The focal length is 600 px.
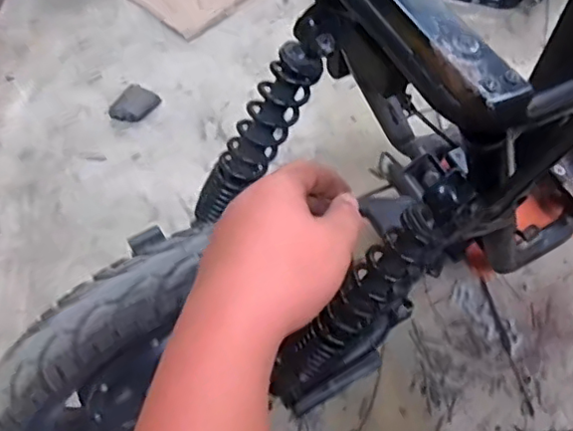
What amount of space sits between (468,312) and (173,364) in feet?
2.090

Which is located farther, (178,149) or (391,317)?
(178,149)

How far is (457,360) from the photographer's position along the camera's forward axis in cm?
80.2

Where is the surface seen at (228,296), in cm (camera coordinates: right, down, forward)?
(-2.6, 3.7, 28.3)

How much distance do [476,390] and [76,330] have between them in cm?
53.4

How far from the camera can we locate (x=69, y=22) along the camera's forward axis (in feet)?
3.858

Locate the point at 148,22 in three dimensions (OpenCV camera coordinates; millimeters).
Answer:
(-257, -366, 1162)

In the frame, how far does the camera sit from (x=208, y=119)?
1041 mm

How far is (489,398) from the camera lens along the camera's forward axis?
778 mm

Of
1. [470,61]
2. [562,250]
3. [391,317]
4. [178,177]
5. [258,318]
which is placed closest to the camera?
[258,318]

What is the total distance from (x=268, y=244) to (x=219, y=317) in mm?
47

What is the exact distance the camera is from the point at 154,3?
3.885 feet

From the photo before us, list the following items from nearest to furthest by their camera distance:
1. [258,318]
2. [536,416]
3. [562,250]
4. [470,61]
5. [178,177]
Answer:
[258,318], [470,61], [536,416], [562,250], [178,177]

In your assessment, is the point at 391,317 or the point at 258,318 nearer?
the point at 258,318

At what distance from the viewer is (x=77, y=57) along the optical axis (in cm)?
113.6

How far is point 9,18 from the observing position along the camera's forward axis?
119.1cm

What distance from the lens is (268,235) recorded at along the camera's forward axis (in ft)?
1.009

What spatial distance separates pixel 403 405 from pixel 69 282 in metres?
0.509

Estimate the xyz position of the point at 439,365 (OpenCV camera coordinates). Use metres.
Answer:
(0.210, 0.206, 0.804)

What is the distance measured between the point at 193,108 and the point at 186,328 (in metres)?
0.821

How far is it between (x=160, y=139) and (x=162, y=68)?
0.155m

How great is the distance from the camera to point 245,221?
12.38 inches

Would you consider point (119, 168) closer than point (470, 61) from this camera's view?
No
